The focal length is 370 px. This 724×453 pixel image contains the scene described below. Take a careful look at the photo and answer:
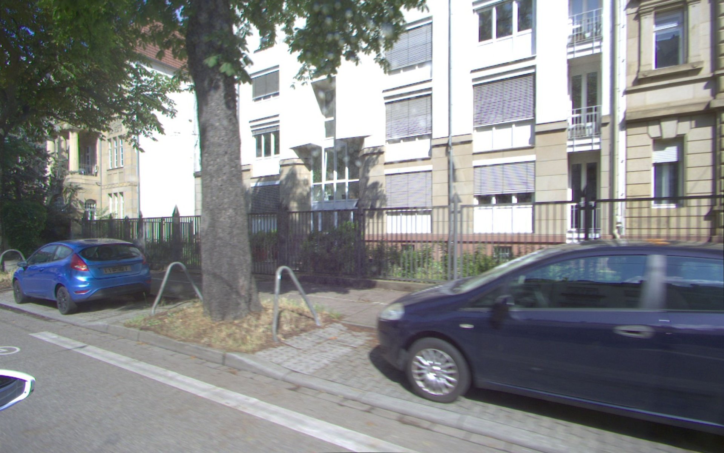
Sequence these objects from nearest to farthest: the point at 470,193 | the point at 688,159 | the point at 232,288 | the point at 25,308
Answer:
the point at 232,288 < the point at 25,308 < the point at 688,159 < the point at 470,193

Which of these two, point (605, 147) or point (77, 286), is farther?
point (605, 147)

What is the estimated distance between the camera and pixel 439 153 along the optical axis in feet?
47.8

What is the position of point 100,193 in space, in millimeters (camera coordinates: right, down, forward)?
(-20444, -3034, 28861)

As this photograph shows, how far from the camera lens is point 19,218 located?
21011 mm

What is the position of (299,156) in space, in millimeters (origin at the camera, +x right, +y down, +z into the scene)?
(-3139, -3678, 18536)

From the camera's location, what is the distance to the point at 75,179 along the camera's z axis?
27527mm

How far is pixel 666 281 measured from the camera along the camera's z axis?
106 inches

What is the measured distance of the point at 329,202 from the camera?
59.6 ft

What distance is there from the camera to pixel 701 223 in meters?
10.6

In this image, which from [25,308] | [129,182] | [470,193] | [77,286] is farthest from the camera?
[129,182]

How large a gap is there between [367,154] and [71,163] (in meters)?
24.7

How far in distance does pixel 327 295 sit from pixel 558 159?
9.16 m

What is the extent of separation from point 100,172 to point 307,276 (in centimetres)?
2735

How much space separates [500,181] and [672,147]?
193 inches

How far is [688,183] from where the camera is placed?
35.1ft

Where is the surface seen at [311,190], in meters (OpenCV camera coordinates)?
(-2.57, -2.07, 18.66)

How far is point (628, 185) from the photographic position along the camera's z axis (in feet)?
37.5

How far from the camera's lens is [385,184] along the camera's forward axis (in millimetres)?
15897

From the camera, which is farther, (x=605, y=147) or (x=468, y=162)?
(x=468, y=162)

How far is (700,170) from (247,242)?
12.5 m

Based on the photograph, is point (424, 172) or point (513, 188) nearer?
point (513, 188)

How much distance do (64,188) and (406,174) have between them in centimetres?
2504
